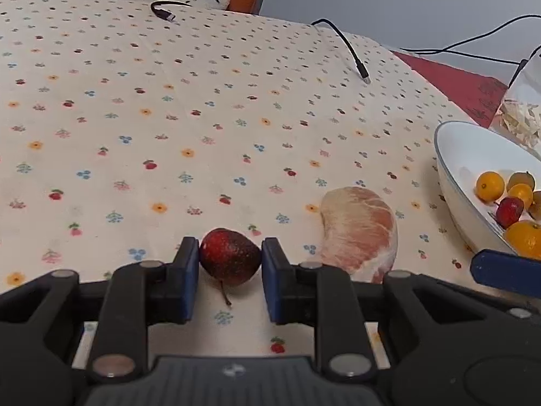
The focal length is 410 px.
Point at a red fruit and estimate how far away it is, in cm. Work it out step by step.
Location: (229, 262)
Edges: (201, 241), (249, 280)
Span in the image = sqrt((249 - 201)**2 + (280 - 241)**2) = 62 px
Real span ~ 2.4 cm
Depth = focal length * real span / span in the image = 410 * 2.4 / 62 = 15.9 cm
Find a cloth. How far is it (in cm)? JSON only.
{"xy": [20, 126], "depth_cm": 21.9}
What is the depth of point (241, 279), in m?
0.15
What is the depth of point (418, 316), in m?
0.07
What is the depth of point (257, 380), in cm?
5.6
